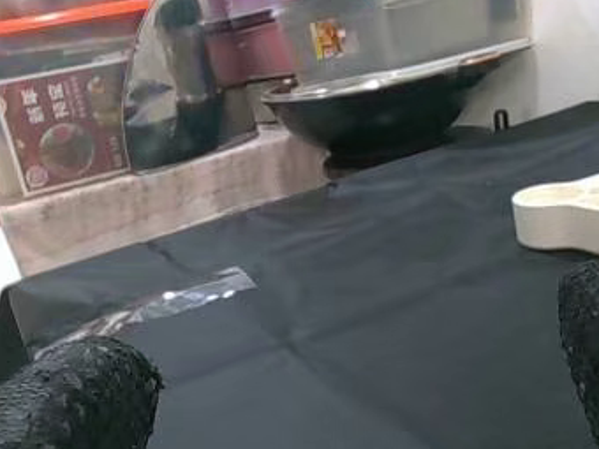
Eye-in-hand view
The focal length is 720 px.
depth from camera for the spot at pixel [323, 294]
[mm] 511 mm
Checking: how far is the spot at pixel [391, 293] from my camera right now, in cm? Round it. 49 cm
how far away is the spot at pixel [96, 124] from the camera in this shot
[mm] 1230 mm
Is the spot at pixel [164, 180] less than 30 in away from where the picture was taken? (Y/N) N
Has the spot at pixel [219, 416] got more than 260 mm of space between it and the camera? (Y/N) Y
